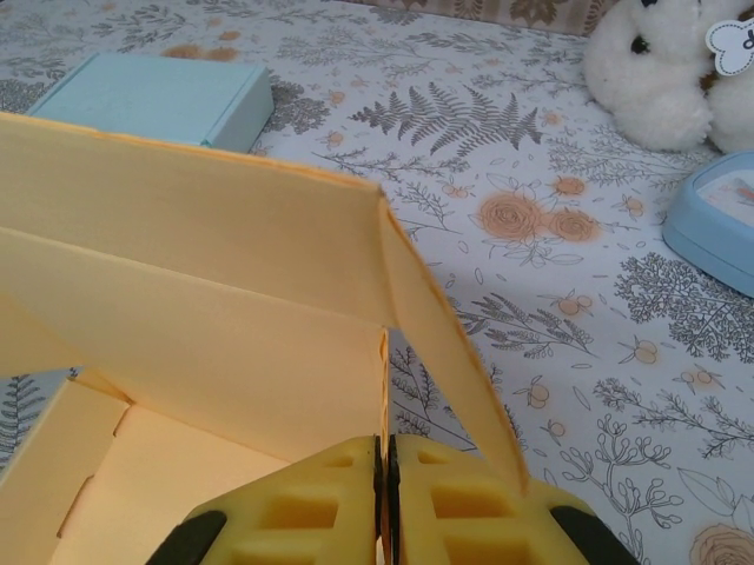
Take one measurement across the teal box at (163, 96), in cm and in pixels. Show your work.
Real size ~ 16.2 cm
Edges: (60, 82), (271, 112)
Size in pixels = sqrt((271 - 60)**2 + (112 - 82)**2) = 213 px
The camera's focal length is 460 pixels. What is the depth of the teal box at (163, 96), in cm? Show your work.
Depth = focal length * real size / size in pixels = 460 * 16.2 / 213 = 35.0 cm
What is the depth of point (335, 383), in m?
0.11
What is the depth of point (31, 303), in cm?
13.6
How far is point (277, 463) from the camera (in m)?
0.20
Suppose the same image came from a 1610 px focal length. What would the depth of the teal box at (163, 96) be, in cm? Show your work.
Depth = focal length * real size / size in pixels = 1610 * 16.2 / 213 = 122.5 cm
